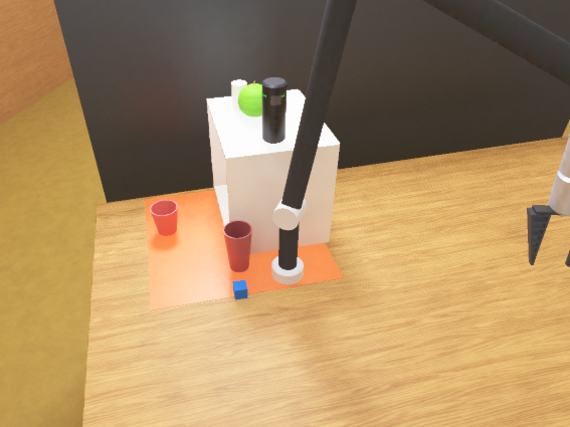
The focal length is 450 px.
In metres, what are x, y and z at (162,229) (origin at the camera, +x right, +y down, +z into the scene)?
(-0.324, 0.042, 1.170)

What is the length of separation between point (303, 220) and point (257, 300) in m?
0.232

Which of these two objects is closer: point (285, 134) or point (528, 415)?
point (528, 415)

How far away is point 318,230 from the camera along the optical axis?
1.154 meters

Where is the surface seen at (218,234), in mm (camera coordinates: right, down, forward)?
(-178, 56, 1198)

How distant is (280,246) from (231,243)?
4.40 inches

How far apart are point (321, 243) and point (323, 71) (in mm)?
528

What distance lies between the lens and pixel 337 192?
54.05 inches

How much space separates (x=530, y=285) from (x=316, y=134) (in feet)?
2.100

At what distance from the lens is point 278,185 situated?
40.90 inches

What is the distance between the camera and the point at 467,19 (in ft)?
2.170

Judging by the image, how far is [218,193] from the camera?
133.7cm

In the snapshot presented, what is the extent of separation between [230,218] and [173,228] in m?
0.210

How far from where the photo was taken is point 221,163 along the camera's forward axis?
1.327 metres

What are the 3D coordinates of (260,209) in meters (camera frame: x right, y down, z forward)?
(-0.058, -0.009, 1.066)

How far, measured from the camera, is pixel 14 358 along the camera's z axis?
1778mm

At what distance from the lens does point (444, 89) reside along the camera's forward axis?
1713mm

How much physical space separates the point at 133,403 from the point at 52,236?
74.59 inches

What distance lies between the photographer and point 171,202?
1.188 metres
